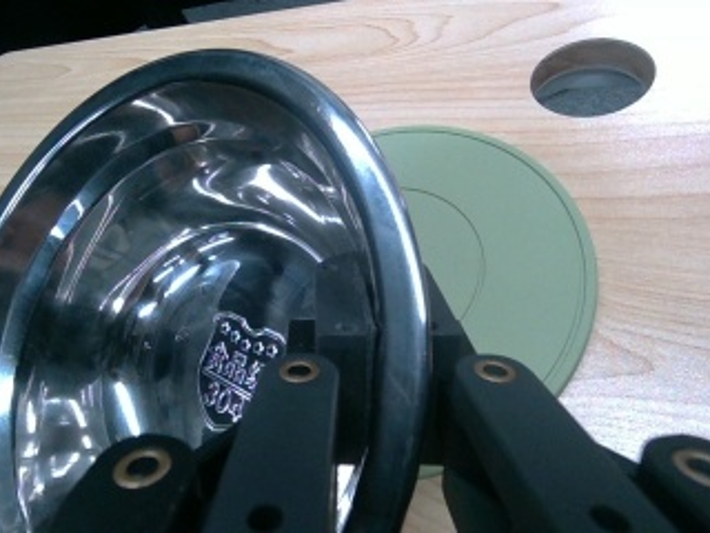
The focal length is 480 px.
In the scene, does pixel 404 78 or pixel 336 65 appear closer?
pixel 404 78

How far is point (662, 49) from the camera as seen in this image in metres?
0.216

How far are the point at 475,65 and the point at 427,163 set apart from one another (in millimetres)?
67

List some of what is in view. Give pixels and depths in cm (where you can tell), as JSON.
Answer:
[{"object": "bowl", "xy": [165, 300]}, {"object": "bench", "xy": [700, 223], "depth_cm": 17.5}]

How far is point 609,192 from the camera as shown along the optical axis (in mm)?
191

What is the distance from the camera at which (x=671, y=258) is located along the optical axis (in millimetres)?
172

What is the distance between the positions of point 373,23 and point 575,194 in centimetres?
17.0

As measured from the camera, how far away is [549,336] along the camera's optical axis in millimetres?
168

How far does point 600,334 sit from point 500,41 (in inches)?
6.33

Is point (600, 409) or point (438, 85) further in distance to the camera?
point (438, 85)

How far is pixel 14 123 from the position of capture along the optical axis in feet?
1.258

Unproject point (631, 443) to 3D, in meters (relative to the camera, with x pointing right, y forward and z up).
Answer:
(0.083, 0.150, -0.053)

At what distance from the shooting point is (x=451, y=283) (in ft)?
0.620

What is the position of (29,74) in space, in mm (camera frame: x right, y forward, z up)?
(-298, 421, 176)

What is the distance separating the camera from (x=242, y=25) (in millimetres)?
338

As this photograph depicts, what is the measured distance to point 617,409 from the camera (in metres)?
0.155

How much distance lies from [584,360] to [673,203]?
6.9 centimetres

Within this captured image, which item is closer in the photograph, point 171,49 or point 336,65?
point 336,65
